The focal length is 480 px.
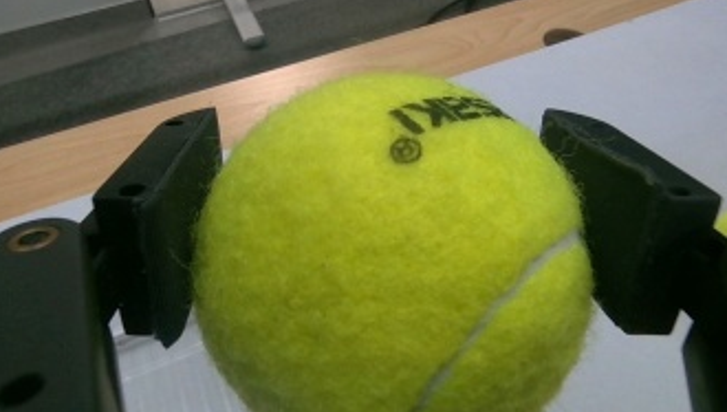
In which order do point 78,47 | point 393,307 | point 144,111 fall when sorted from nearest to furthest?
1. point 393,307
2. point 144,111
3. point 78,47

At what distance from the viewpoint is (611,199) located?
89mm

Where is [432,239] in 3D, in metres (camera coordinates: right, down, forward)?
(0.010, 0.005, 0.067)

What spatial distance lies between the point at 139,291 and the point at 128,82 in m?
1.540

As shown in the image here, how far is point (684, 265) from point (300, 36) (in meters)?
1.604

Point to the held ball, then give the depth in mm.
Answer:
(393, 258), 67 mm

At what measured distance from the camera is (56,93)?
4.495ft

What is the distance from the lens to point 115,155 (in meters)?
0.382

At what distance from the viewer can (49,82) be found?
4.588 feet

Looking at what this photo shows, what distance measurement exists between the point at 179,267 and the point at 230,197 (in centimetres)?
1.7

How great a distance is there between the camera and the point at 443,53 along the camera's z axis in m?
0.469

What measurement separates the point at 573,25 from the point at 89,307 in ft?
1.799

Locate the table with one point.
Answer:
(322, 73)

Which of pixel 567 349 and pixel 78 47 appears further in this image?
pixel 78 47

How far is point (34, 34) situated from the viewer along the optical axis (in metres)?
1.529

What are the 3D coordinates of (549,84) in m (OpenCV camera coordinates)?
(0.160, -0.104, 0.411)

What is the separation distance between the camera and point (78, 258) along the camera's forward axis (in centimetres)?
6.8

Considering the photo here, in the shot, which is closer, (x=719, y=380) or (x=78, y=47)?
(x=719, y=380)

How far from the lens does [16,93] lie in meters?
1.366
